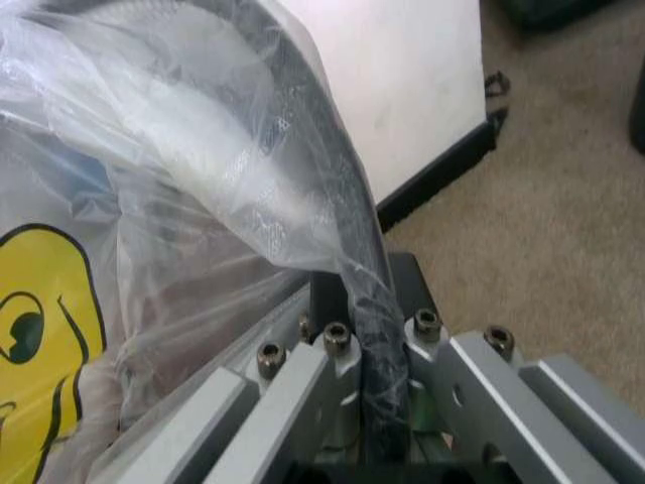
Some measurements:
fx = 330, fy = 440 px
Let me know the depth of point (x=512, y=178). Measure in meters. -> 0.529 m
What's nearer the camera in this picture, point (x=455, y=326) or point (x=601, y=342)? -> point (x=601, y=342)
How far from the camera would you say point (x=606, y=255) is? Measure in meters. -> 0.408 m
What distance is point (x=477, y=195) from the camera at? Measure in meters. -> 0.542 m
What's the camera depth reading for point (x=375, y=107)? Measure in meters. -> 0.473 m
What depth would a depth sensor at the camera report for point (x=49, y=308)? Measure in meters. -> 0.131 m
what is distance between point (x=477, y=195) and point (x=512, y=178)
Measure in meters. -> 0.057 m
